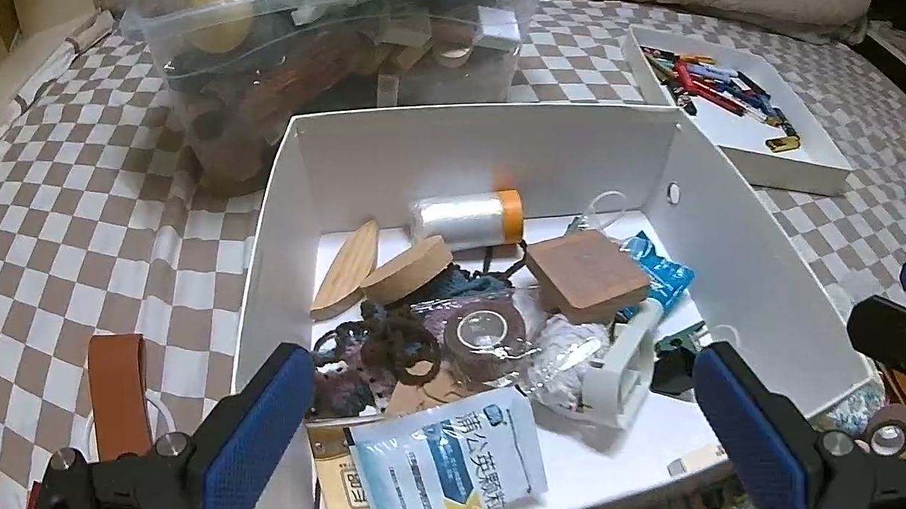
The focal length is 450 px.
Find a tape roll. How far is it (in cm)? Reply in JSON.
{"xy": [486, 335], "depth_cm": 26.2}
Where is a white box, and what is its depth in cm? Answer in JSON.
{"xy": [819, 168], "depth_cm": 47.1}
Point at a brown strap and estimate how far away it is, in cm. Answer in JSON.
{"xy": [128, 385], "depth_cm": 21.4}
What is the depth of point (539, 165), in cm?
36.3
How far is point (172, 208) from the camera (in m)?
0.346
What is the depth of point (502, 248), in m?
0.374
